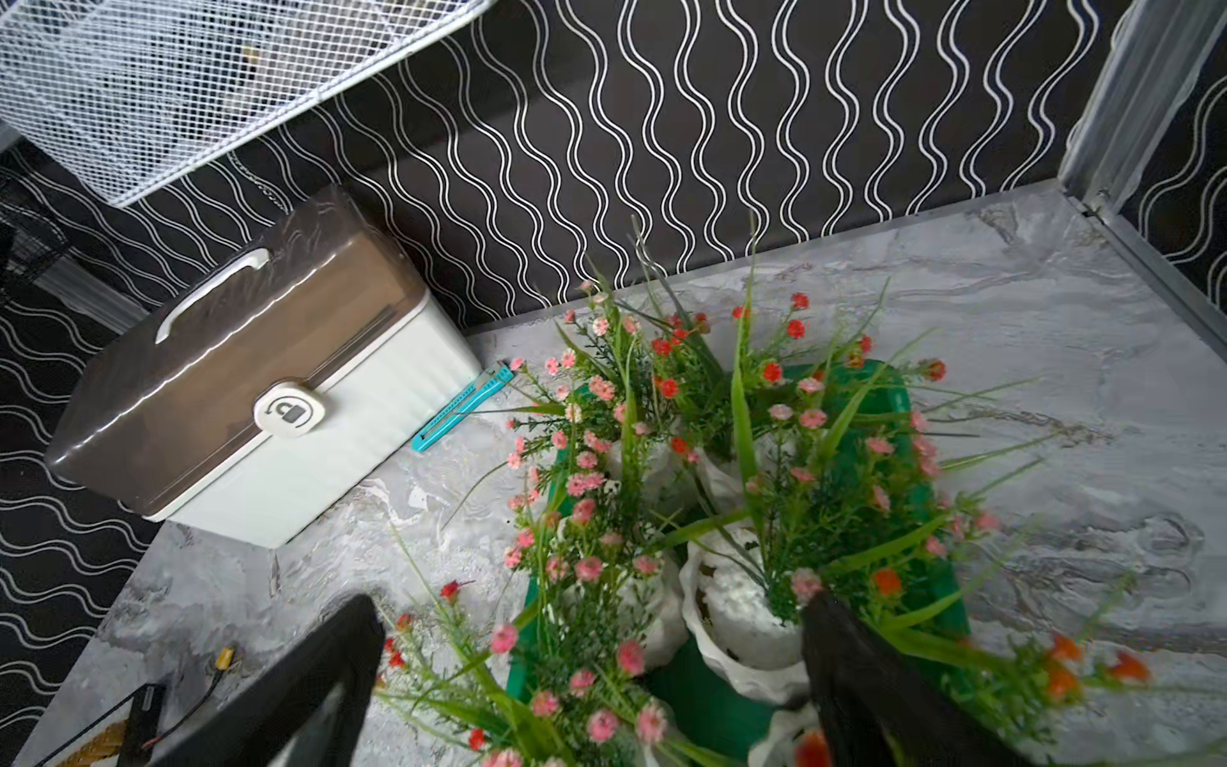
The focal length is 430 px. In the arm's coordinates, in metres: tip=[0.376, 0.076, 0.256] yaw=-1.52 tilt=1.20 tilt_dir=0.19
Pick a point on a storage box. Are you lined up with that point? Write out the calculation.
Storage box: pixel (266, 387)
Spot straight below the gripper: (732, 722)
Gap right in the image ≈ -0.367 m
Gap up in the image ≈ 0.232 m
Image right, in the arm's axes = (cos(yaw), sin(yaw)) = (cos(-1.52), sin(-1.52)) = (0.051, -0.999)
Image up, in the arm's axes = (-sin(yaw), cos(yaw)) = (0.999, 0.051)
Move = gap right × image right + gap up × image up = -0.367 × (0.051, -0.999) + 0.232 × (0.999, 0.051) = (0.213, 0.378) m
Goal = tip + move = (0.376, 0.076) + (0.213, 0.378) = (0.589, 0.454) m
Length of the move = √(0.213² + 0.378²) = 0.434 m
Lined up (within 0.02 m)? 0.434 ≥ 0.02, so no
